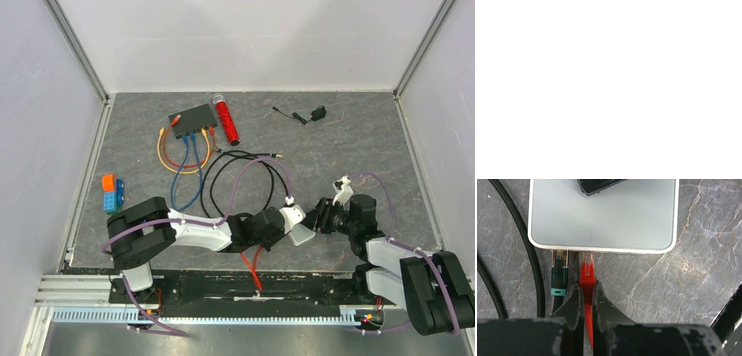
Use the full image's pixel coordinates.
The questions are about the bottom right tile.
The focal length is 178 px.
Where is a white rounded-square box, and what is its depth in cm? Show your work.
Location: (604, 214)
Endpoints: (529, 209), (677, 209)
Size in pixels = 677 - 529 = 148 px
True size: about 10.2 cm
Depth = focal length * true size / size in pixels = 178 * 10.2 / 148 = 12.3 cm
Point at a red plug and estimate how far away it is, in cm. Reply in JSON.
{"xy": [587, 268], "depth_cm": 13.5}
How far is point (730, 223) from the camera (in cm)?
14.4
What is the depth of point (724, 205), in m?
0.143
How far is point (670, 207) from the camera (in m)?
0.120
